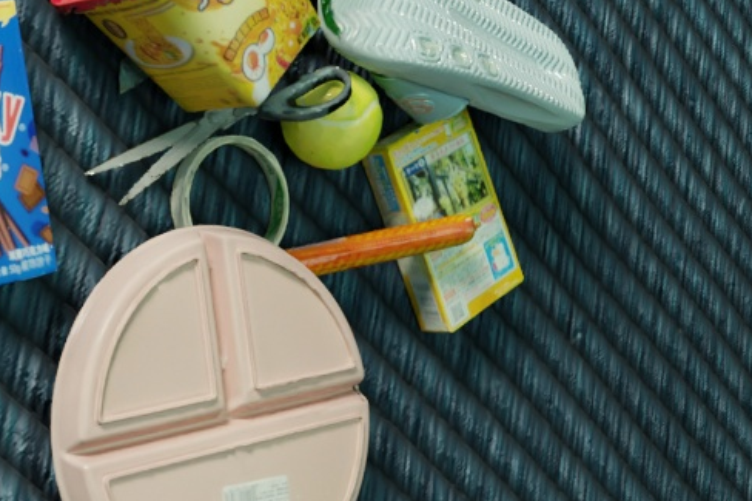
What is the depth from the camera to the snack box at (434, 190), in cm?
99.2
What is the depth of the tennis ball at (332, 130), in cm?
91.1
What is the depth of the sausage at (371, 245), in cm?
93.0
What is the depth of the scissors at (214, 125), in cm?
85.9
